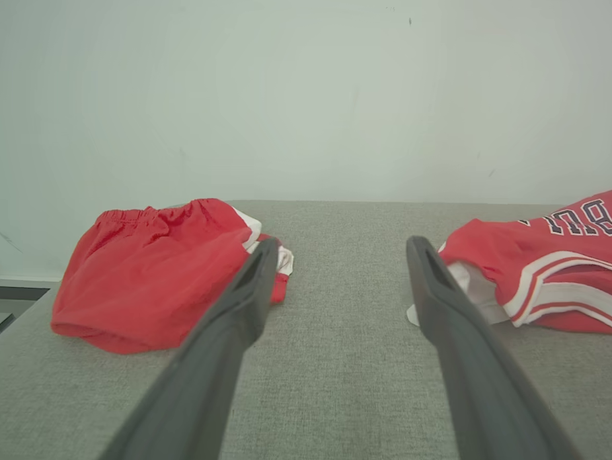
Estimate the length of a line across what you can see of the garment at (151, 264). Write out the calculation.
Physical span ≈ 17.9 cm
Edges: (90, 342), (204, 199)
Span in the image = √((204 − 90)² + (342 − 199)²) = 183 px
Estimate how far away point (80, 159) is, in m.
0.594
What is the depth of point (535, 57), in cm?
51.8
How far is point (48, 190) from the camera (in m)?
0.623
